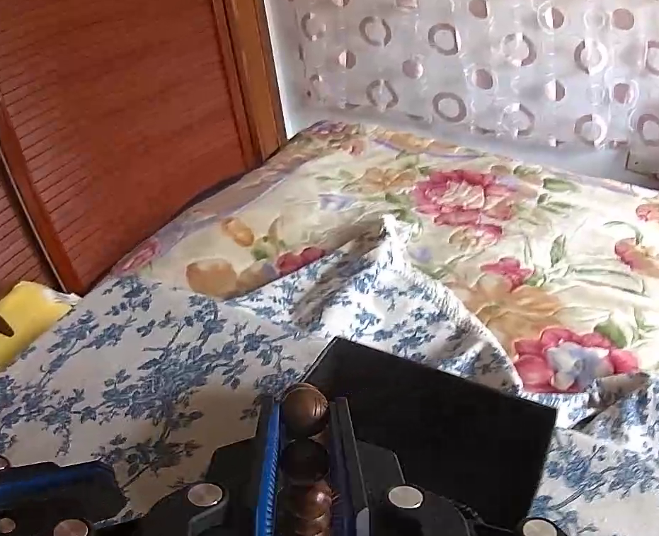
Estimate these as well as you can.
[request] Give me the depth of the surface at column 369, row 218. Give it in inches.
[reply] Roughly 38.6 inches
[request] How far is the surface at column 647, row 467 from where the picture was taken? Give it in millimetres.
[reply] Roughly 192 millimetres
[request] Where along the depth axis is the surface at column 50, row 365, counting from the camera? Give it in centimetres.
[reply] Roughly 32.4 centimetres
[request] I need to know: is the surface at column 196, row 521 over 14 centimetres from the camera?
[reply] No
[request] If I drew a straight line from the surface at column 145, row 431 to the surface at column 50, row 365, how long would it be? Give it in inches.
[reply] Roughly 5.5 inches
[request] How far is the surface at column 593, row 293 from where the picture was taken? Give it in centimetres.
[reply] Roughly 71.1 centimetres
